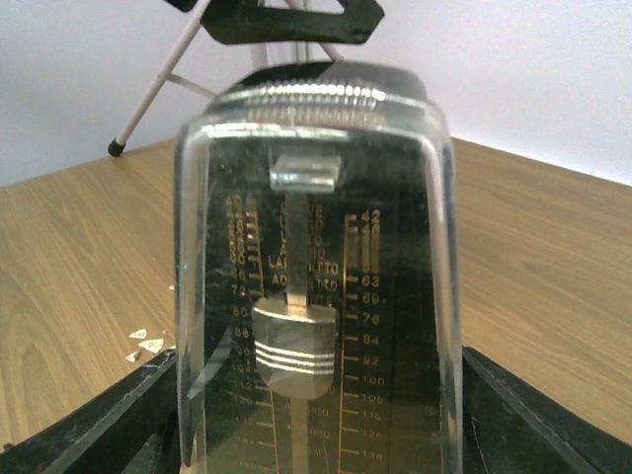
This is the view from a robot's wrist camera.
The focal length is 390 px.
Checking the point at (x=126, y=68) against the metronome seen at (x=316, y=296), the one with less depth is the metronome seen at (x=316, y=296).
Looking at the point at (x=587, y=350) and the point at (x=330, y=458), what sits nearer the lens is the point at (x=330, y=458).
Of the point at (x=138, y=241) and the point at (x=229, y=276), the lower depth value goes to the point at (x=229, y=276).
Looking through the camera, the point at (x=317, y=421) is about 77 millimetres away.
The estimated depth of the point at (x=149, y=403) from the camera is 74 millimetres.
